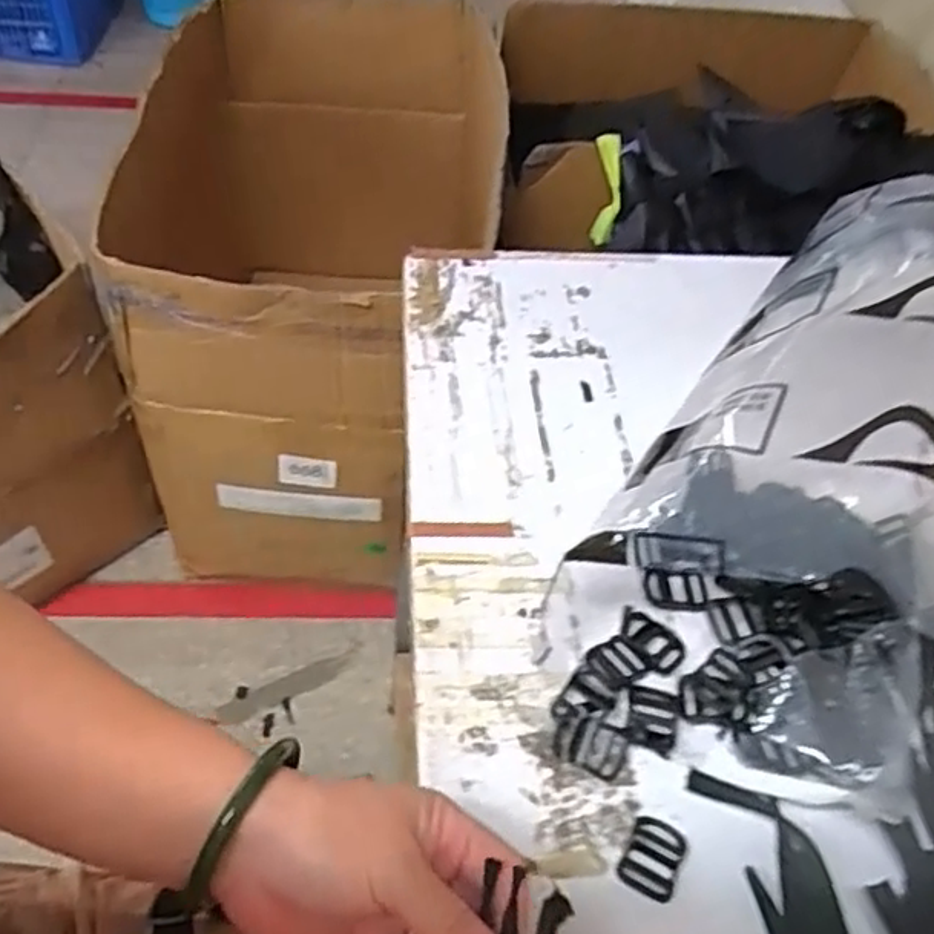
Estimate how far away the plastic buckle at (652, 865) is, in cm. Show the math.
Endpoints: (669, 824), (639, 895)
Real size: about 3.7 cm
Apparent size = sqrt((669 - 639)^2 + (895 - 824)^2) = 77 px
Focal length: about 900 px
Depth = focal length * real size / apparent size = 900 * 3.7 / 77 = 43.2 cm
